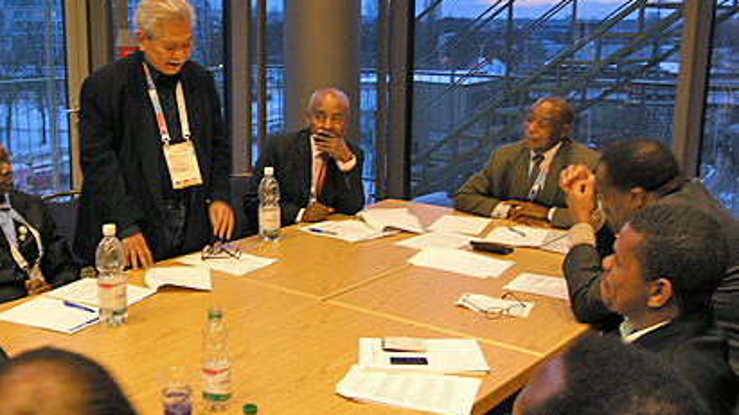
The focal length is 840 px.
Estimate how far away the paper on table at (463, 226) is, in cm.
398.8
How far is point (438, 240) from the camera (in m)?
3.662
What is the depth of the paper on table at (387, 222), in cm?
398.5
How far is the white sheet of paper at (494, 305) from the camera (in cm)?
279.1
